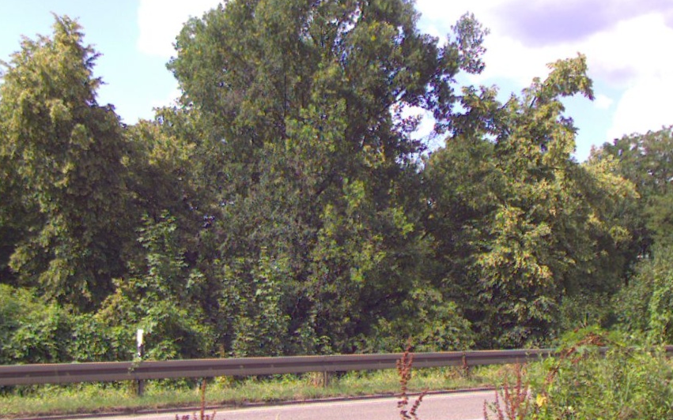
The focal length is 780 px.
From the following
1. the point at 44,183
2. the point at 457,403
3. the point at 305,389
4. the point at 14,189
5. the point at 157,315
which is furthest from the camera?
the point at 14,189

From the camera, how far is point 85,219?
27.5m

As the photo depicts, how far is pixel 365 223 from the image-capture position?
29380 millimetres

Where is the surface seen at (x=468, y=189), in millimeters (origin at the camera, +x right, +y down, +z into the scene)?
(5315, -764, 33113)

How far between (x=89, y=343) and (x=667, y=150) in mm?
69674

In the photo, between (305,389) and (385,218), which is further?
(385,218)

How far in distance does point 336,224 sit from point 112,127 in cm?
889

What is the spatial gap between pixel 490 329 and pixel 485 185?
17.8ft

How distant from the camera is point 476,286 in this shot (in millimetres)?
30871

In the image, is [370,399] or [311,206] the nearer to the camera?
[370,399]

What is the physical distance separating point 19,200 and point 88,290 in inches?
185

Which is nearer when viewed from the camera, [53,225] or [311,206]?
[53,225]

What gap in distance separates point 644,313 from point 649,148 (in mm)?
50950

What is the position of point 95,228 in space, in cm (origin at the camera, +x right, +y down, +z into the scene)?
(-935, 64, 2939)

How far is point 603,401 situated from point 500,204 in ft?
87.3

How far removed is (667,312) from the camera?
28.4 m

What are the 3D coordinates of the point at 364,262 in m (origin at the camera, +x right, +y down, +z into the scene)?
(0.94, 1.83, 27.98)

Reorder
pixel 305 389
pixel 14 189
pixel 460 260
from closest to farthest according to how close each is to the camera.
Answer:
pixel 305 389
pixel 14 189
pixel 460 260

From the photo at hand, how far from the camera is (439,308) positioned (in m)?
28.5

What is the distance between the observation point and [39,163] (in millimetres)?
27135

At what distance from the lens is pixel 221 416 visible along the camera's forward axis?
1129 cm

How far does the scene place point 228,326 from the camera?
2121cm

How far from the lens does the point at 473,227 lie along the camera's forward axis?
31.4m
